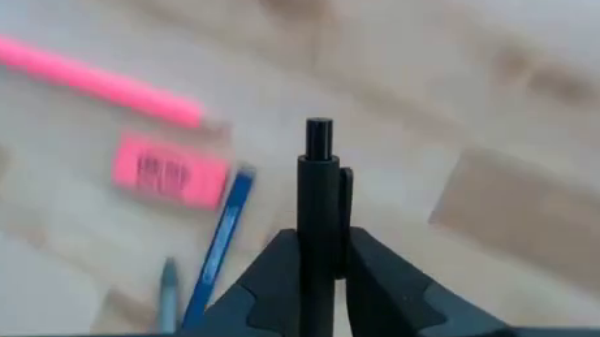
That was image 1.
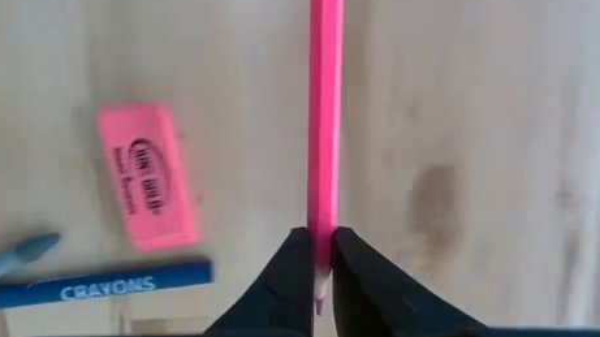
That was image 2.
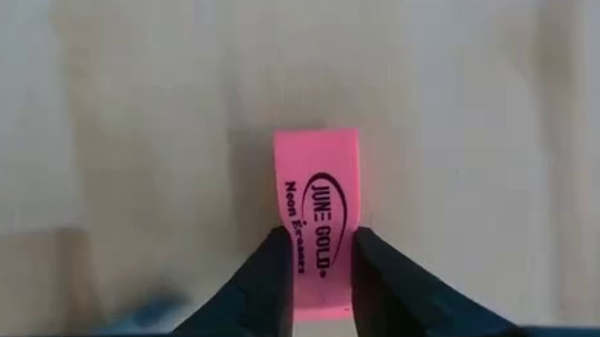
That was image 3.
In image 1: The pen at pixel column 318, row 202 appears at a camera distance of 9.8 cm.
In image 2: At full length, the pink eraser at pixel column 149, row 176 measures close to 4.9 cm.
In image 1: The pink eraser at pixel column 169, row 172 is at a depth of 19.1 cm.
